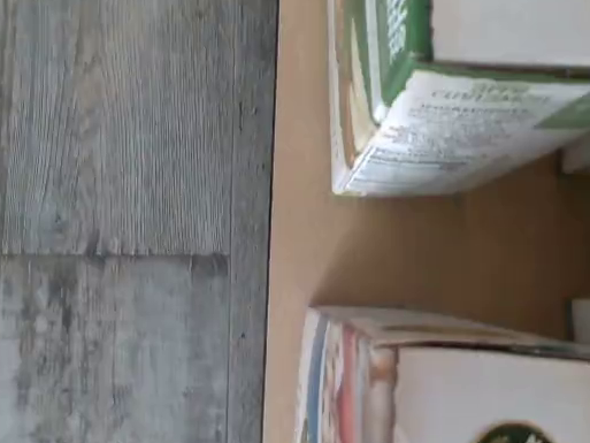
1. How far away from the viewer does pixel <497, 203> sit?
33.1 centimeters
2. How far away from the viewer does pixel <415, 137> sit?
19.1 centimeters
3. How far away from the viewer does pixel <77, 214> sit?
41.5 centimeters
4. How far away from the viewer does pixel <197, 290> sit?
40.9 centimeters
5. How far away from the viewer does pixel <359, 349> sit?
14.6 centimeters
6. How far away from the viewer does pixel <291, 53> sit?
34.2 centimeters
